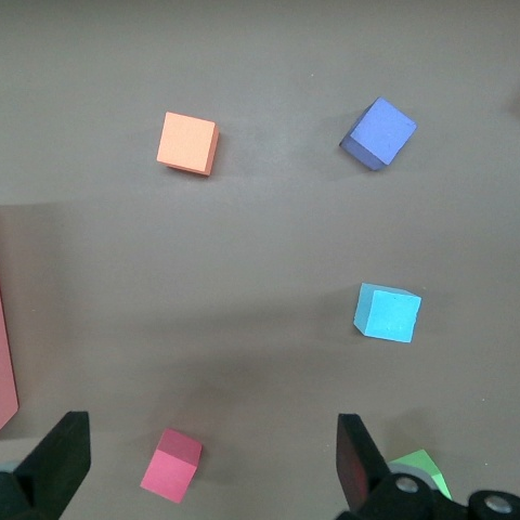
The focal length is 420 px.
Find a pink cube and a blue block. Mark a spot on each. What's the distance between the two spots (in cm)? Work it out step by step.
Pink cube: pixel (174, 463), depth: about 54.3 cm
Blue block: pixel (379, 134), depth: about 49.5 cm
Difference across the image: about 48.1 cm
Depth difference = 54.3 - 49.5 = 4.8 cm
Total distance = sqrt(difference across the image^2 + depth difference^2) = sqrt(48.1^2 + 4.8^2) = 48.3 cm
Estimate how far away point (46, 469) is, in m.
0.116
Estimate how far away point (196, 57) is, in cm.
54.6
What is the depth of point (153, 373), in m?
0.595
